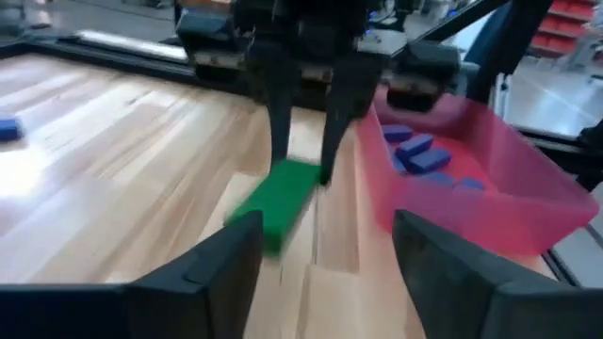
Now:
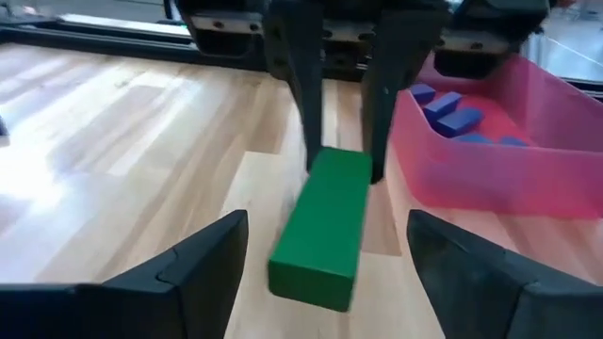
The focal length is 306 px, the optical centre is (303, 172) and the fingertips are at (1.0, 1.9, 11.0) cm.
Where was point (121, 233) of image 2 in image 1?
[115, 238]
